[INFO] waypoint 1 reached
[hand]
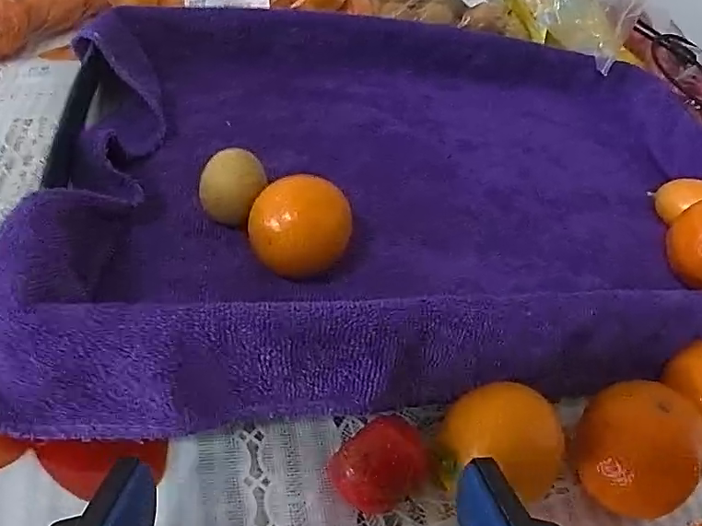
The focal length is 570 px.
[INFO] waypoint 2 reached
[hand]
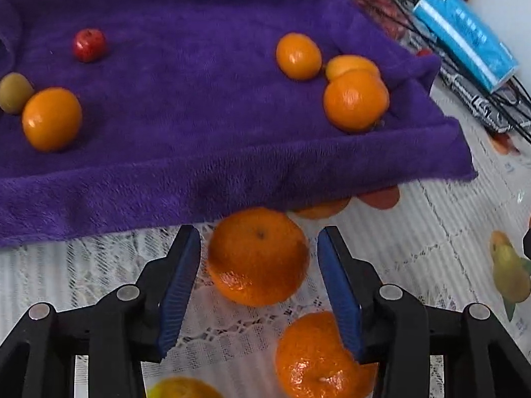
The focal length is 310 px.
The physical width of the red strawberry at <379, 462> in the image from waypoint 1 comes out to 0.025 m.
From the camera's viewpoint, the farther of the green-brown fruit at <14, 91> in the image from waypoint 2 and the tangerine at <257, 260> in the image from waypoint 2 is the green-brown fruit.
